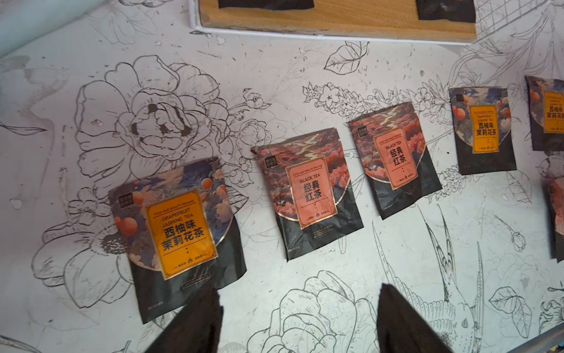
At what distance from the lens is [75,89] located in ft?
0.61

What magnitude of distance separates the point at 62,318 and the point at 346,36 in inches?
11.62

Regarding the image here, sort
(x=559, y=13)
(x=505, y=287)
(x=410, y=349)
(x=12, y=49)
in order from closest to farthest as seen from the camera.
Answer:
1. (x=410, y=349)
2. (x=12, y=49)
3. (x=505, y=287)
4. (x=559, y=13)

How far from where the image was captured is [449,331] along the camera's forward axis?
9.82 inches

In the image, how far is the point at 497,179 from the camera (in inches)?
10.65

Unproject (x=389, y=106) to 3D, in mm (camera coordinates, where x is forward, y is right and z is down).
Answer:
(242, 107, -66)

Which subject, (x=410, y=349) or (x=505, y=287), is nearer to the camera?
(x=410, y=349)

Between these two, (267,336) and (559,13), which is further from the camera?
(559,13)

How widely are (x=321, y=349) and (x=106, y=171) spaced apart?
21.0 centimetres

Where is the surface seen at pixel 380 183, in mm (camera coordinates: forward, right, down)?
(234, 93, 6)

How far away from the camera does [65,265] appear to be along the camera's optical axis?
185mm

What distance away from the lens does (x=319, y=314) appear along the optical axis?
22.2 centimetres

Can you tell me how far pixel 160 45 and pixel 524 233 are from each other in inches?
16.07

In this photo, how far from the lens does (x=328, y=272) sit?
0.737 feet

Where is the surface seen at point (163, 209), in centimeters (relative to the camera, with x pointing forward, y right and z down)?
(19.1, -8.3, 2.1)

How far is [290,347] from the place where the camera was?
216mm

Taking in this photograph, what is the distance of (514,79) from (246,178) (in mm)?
339

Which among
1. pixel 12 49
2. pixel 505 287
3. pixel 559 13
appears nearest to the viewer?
pixel 12 49

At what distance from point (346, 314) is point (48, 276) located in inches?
8.56

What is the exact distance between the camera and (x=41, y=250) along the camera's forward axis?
0.599 feet

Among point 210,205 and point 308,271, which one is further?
point 308,271

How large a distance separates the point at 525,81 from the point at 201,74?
37.7 centimetres

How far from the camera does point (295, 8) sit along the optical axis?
0.20m
